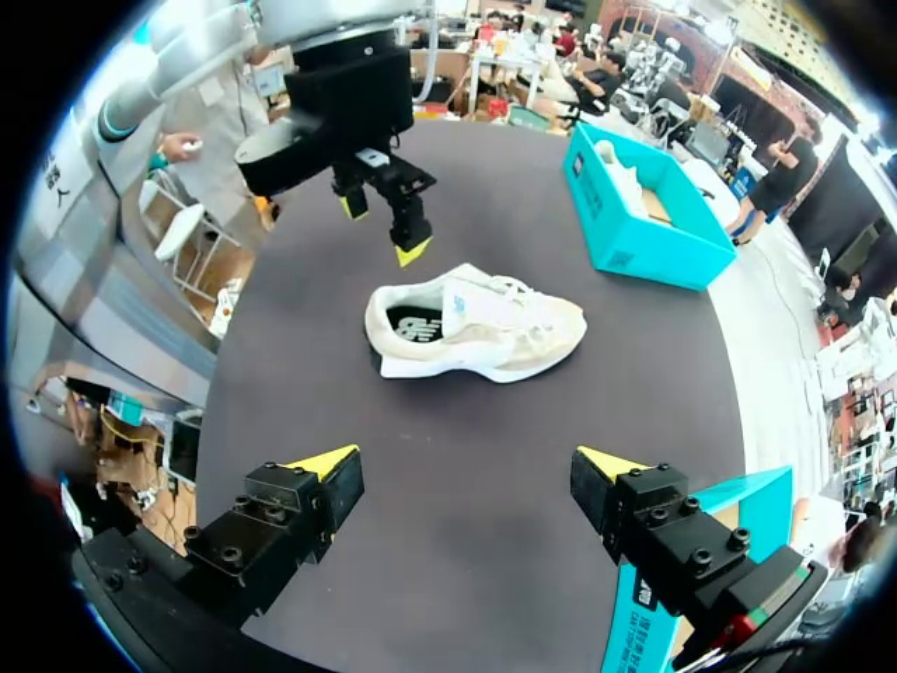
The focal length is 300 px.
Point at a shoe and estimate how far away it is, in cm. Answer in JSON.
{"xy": [474, 321], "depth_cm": 30.9}
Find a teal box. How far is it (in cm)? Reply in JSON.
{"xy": [687, 253], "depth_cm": 41.1}
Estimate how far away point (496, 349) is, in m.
0.339
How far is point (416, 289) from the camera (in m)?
0.342
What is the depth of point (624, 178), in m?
0.474
